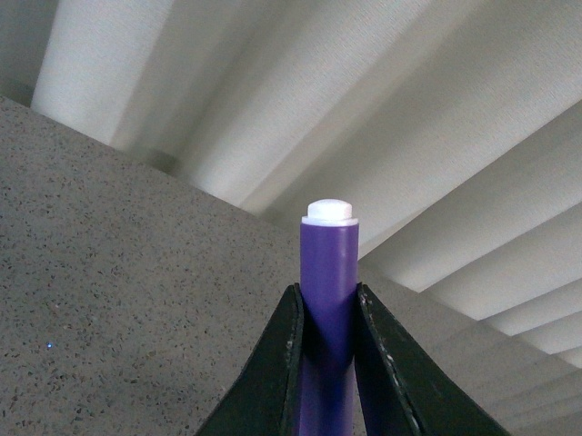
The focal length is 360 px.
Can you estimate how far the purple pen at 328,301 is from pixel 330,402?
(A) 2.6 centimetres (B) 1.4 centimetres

A

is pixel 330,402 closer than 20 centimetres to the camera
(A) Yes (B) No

A

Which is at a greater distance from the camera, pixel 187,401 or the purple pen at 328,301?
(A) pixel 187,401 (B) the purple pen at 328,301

A

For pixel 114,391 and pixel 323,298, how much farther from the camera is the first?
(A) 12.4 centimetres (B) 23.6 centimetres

A

